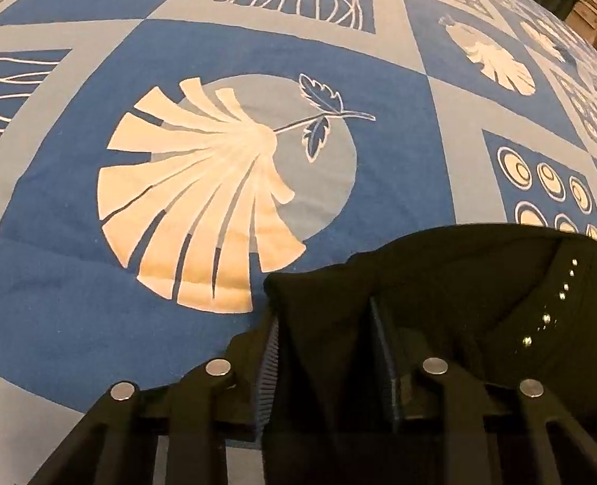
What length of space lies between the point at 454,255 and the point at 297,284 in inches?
2.90

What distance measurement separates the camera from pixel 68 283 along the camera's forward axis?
0.107 meters

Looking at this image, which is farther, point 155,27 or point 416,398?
point 155,27

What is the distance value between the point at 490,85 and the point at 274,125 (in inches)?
9.06

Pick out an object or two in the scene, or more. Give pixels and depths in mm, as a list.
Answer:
- pants (510, 304): 124 mm

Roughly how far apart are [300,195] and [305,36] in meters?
0.148

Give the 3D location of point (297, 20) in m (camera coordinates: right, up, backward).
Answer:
(-0.005, 0.179, -0.220)

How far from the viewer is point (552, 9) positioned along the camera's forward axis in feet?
5.323

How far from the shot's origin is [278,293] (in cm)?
11.7

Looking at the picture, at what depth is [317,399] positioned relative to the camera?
0.105 m

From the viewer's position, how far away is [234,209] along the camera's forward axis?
13.7 cm

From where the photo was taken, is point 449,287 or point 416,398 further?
point 449,287

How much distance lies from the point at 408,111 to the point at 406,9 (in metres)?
0.210

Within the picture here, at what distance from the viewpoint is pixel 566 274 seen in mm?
132

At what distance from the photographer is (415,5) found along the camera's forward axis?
0.991 ft

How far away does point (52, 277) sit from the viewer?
0.106 metres

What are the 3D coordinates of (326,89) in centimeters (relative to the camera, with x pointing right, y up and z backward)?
(1.6, 9.5, -18.5)

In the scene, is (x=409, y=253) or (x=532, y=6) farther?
(x=532, y=6)
